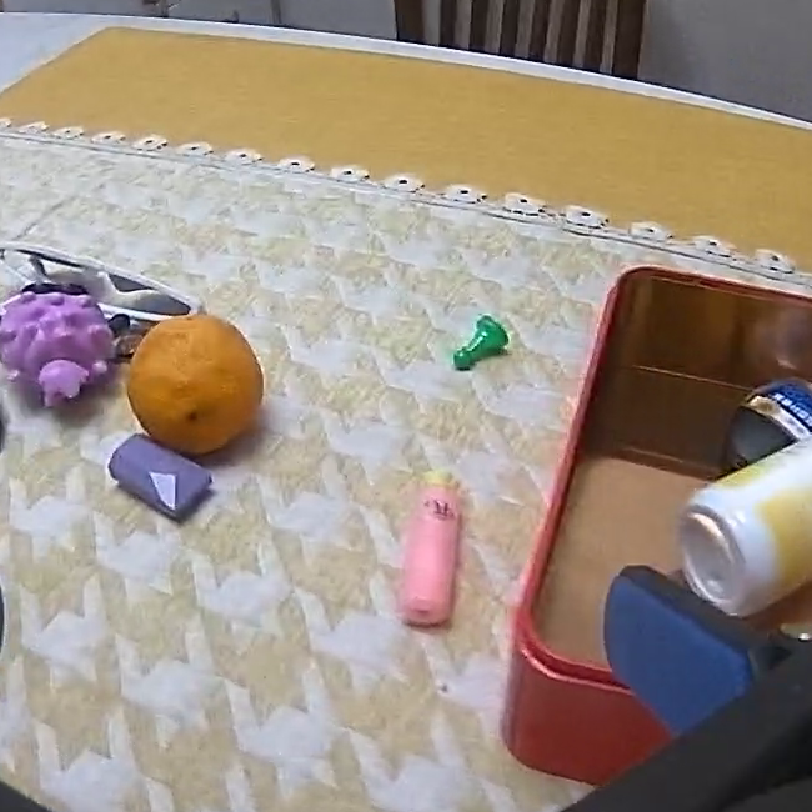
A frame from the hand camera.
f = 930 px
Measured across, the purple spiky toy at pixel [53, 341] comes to 4.8 cm.
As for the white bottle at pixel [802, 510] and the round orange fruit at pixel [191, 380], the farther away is the round orange fruit.
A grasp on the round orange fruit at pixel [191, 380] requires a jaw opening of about 5.2 cm.
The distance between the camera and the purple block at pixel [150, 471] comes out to 35.6 cm.
